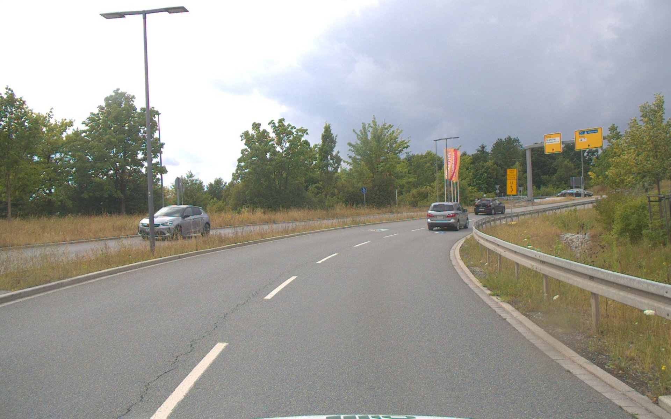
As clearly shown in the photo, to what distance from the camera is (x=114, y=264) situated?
1255 cm

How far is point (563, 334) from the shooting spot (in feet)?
23.0

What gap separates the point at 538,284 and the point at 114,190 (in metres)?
40.2

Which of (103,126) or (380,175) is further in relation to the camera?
(380,175)

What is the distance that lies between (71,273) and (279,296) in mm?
4362

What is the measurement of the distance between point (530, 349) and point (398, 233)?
23.2 m

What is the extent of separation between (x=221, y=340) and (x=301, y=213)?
3960cm

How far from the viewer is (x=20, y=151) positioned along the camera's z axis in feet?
113

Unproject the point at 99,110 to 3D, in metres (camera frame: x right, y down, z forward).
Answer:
(-19.01, -7.16, 44.31)

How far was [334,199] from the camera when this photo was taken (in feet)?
189

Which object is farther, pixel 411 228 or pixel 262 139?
pixel 262 139

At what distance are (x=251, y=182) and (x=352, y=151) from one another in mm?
16435

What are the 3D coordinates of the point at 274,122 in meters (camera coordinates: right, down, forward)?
(-6.25, -7.44, 52.70)

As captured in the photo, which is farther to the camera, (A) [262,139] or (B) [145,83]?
(A) [262,139]

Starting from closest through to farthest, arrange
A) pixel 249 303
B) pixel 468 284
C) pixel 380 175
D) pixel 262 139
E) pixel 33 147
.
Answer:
pixel 249 303
pixel 468 284
pixel 33 147
pixel 262 139
pixel 380 175

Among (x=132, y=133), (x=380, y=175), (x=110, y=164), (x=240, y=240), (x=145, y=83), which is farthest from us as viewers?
(x=380, y=175)

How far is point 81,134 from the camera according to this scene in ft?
148

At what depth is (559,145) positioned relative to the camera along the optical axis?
6333 centimetres

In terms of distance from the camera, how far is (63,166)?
139 ft

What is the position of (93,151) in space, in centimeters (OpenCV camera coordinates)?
(-1843, -389, 4203)

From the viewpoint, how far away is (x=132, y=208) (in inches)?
1782

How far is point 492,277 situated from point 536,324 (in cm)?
331

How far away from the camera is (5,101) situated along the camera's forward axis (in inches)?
1286
